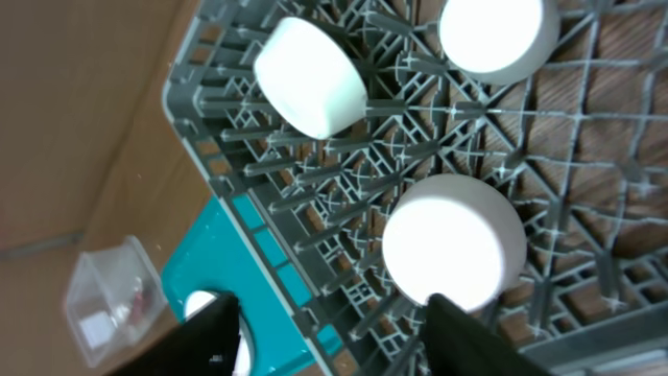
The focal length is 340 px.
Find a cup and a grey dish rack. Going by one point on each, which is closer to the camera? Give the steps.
Cup: at (453, 235), depth ≈ 25.7 cm
Grey dish rack: at (446, 124), depth ≈ 32.6 cm
Compare the depths: 25.7 < 32.6
Closer to the camera: cup
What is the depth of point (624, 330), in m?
0.262
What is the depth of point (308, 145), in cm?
43.9
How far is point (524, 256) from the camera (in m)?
0.270
